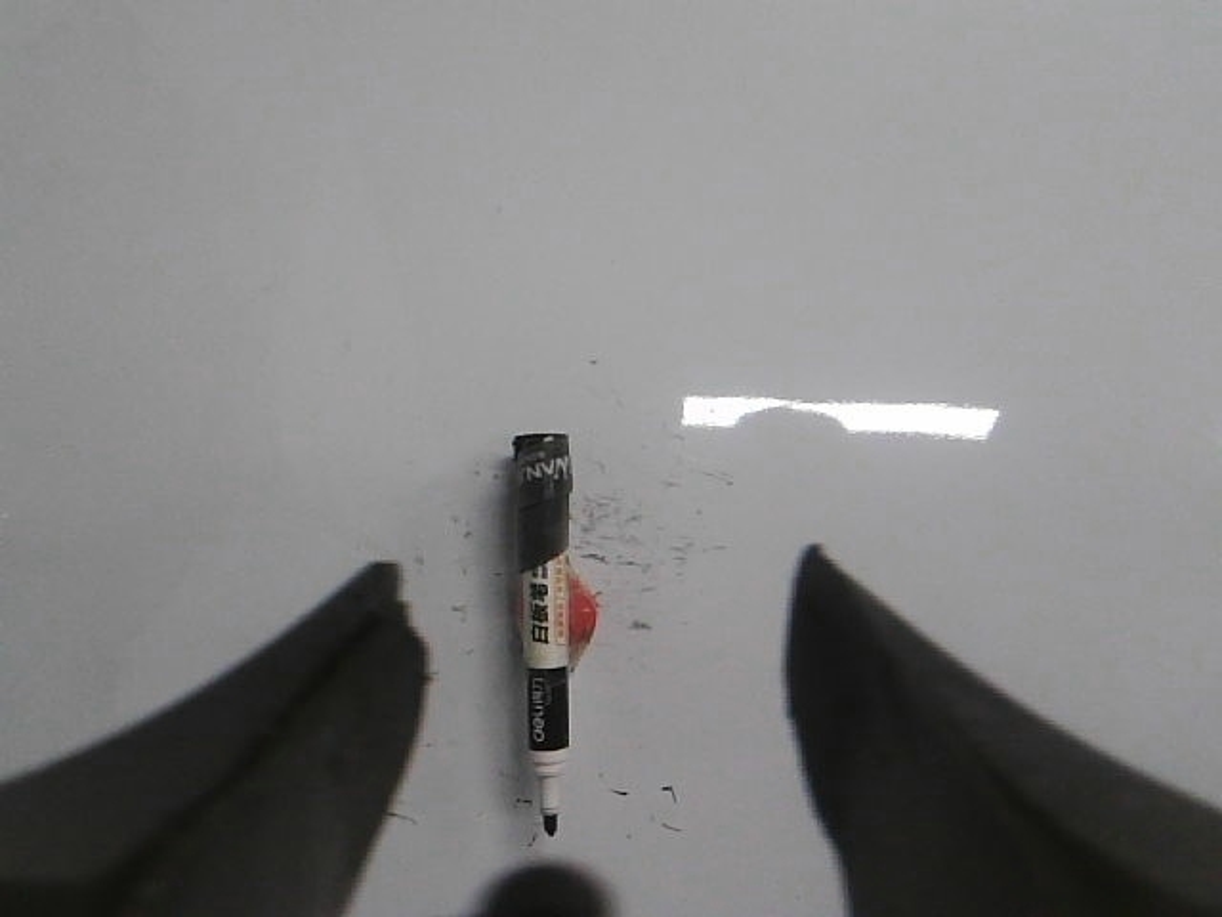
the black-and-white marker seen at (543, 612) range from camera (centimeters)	32.4
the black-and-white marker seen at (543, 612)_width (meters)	0.016
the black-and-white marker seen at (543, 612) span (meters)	0.139
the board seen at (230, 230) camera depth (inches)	13.9
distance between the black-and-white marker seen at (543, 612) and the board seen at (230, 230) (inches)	7.3
